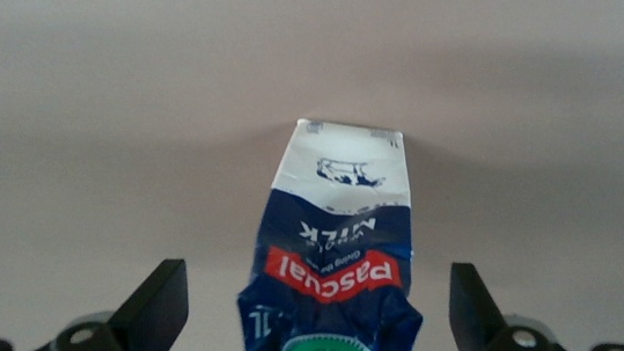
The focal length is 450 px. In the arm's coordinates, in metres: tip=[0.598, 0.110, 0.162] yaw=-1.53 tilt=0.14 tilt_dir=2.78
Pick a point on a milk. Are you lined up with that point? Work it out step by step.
Milk: at (342, 267)
Where the gripper would land: (325, 258)
Gap right in the image: about 0.007 m
Gap up in the image: about -0.002 m
Image right, in the arm's axes = (cos(yaw), sin(yaw)) = (cos(-1.53), sin(-1.53)) = (0.041, -0.999)
Image up, in the arm's axes = (-sin(yaw), cos(yaw)) = (0.999, 0.041)
Move = gap right * image right + gap up * image up = 0.007 * (0.041, -0.999) + (-0.002) * (0.999, 0.041) = (-0.002, -0.007) m
Target = tip + move = (0.598, 0.110) + (-0.002, -0.007) = (0.596, 0.103) m
Length of the move = sqrt((-0.002)^2 + (-0.007)^2) = 0.007 m
Lined up (within 0.02 m)? 0.007 < 0.02, so yes
